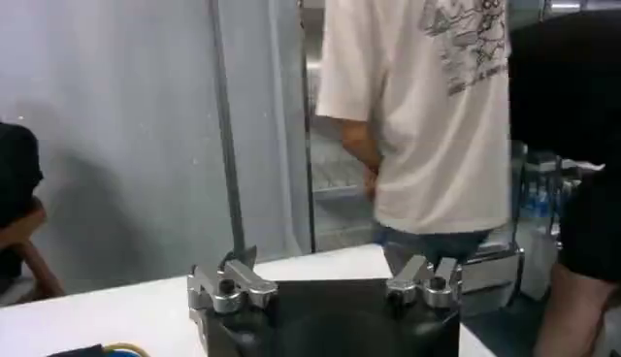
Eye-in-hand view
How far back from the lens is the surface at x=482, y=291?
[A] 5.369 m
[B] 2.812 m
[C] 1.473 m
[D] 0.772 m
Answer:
[C]
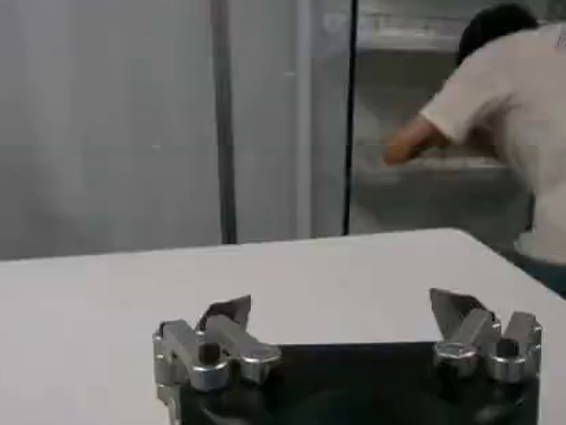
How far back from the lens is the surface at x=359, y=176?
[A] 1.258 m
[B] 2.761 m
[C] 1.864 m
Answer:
[A]
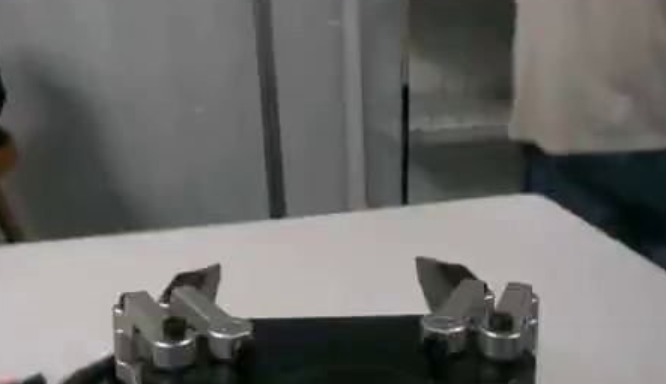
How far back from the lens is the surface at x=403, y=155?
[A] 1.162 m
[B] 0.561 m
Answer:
[A]
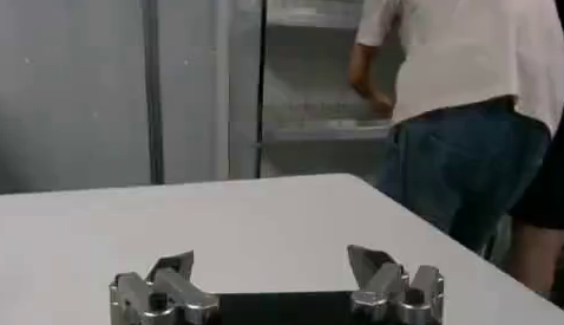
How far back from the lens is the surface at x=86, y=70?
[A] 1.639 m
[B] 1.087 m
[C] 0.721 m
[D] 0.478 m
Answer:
[A]
